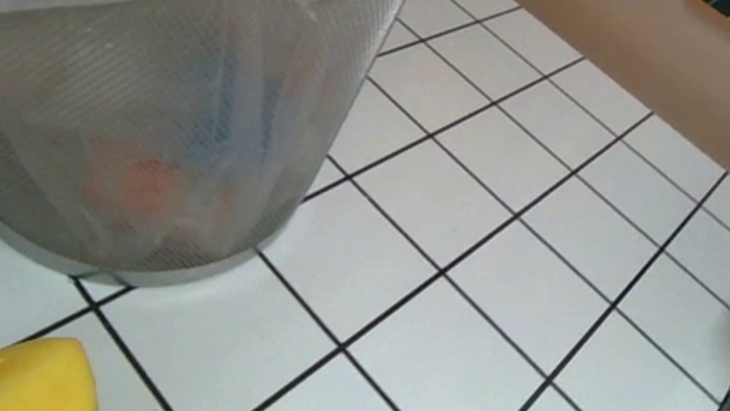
Which way must the bin at (167, 2) move, left or right in the image, to line up with the gripper?
(a) right (b) left
Answer: a
would the gripper's fingertips end up short of the bin at (167, 2) after going 30 cm forward?
(a) No (b) Yes
Answer: a
